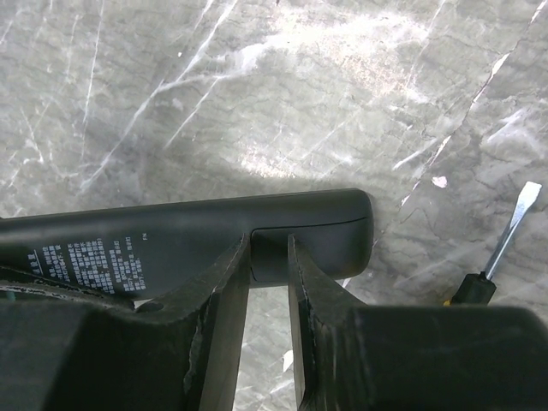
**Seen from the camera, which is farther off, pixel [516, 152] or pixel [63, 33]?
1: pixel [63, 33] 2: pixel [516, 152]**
1

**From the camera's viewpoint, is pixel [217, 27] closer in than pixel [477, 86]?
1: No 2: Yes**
1

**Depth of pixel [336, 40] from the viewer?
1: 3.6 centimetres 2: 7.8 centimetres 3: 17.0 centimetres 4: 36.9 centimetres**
3

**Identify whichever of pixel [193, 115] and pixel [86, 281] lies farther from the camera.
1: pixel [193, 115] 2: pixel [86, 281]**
1

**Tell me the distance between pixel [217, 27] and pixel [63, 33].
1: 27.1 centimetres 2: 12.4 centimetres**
2

